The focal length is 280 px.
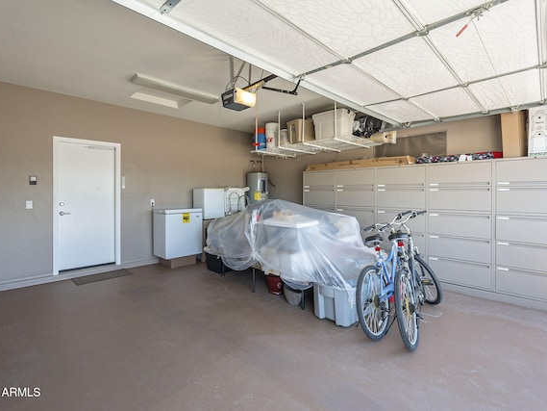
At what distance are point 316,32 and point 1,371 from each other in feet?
11.1

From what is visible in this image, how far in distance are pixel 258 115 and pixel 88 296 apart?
377 centimetres

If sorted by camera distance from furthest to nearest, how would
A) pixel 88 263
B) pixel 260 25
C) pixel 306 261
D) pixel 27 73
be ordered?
1. pixel 88 263
2. pixel 27 73
3. pixel 306 261
4. pixel 260 25

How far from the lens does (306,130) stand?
15.0 feet

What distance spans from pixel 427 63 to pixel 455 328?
2.50 metres

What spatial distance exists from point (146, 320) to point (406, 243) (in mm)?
2827

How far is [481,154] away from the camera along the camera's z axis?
11.5 feet

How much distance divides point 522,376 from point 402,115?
3.05 metres

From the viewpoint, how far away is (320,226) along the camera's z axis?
3.16 m

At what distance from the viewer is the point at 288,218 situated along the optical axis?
3227 mm

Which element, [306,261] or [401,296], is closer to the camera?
[401,296]

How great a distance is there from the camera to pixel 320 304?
2.91m

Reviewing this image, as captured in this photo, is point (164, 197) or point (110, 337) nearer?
point (110, 337)

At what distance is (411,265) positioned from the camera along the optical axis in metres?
2.78

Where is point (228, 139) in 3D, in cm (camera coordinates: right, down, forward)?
(-101, -149, 621)

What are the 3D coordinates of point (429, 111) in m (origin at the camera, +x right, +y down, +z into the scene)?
(2.02, -1.22, 3.53)

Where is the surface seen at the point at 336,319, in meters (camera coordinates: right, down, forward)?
(0.65, 1.15, 2.79)

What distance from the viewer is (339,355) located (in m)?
2.28

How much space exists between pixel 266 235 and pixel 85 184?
322cm

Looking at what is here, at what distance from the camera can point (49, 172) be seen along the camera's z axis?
4.11m

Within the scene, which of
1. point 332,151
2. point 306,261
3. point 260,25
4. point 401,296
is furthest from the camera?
point 332,151

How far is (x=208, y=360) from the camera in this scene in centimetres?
224
